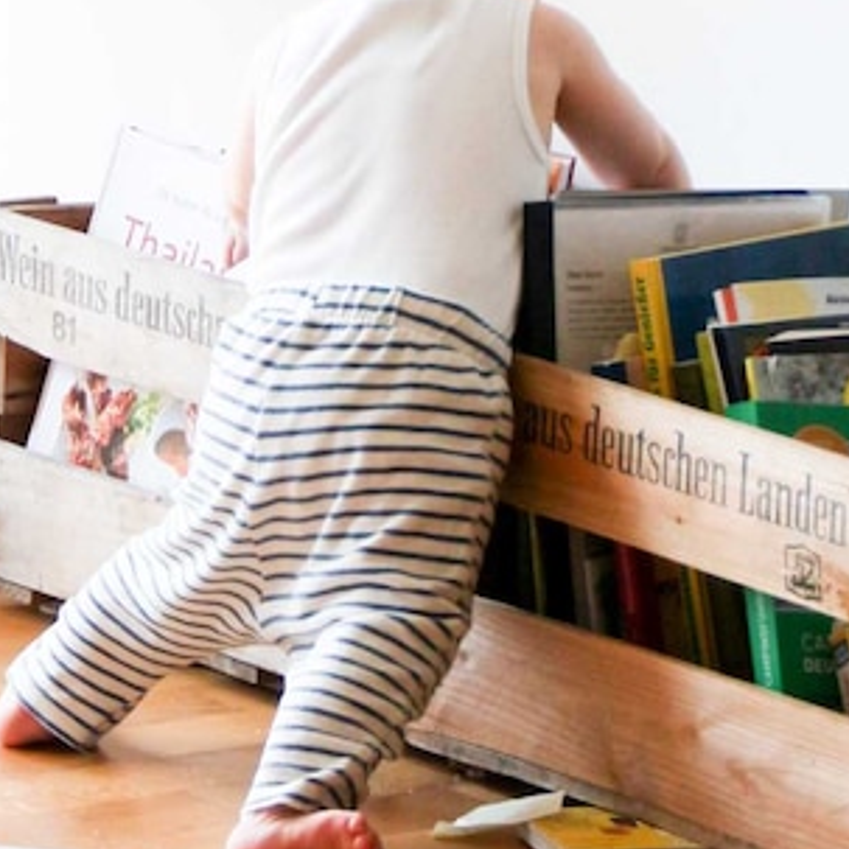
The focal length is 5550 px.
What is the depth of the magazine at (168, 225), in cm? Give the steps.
Edges: (191, 146), (98, 474)
Physical span ~ 22.0 cm
Span in pixels = sqrt((191 - 98)**2 + (474 - 146)**2) = 341 px
Depth = focal length * physical span / span in pixels = 5550 * 22.0 / 341 = 358.1 cm
